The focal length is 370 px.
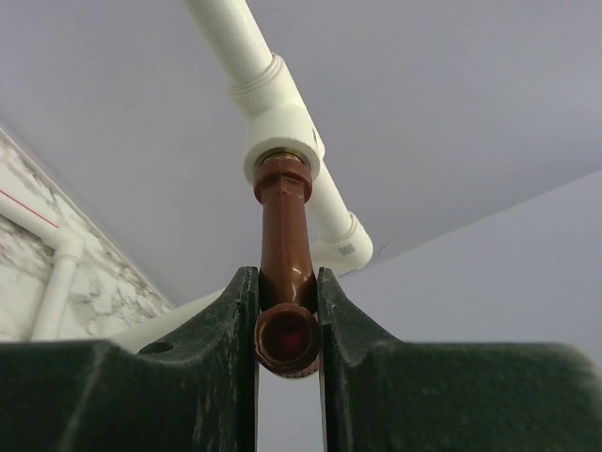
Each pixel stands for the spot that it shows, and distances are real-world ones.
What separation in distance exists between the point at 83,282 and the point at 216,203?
0.732ft

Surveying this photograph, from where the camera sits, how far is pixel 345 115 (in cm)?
53.5

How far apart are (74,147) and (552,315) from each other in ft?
2.32

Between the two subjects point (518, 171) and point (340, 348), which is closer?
point (340, 348)

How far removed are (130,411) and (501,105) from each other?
62.4cm

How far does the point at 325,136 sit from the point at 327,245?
320 mm

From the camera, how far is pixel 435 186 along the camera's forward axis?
612 millimetres

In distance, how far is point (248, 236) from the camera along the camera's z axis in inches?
25.16

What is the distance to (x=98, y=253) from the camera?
22.48 inches

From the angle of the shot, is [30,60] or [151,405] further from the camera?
[30,60]

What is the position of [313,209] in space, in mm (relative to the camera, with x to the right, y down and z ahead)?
(6, -12, 240)

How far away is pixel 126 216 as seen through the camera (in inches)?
23.52

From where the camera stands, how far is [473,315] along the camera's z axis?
53.0cm

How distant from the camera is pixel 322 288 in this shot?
0.12 metres

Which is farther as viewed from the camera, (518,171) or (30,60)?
(518,171)

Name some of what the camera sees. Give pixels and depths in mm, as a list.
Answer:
- copper faucet (282, 217): 150 mm
- tee (280, 122): 174 mm

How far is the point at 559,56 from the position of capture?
1.664ft

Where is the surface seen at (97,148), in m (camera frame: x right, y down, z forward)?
(-0.302, -0.117, 0.534)
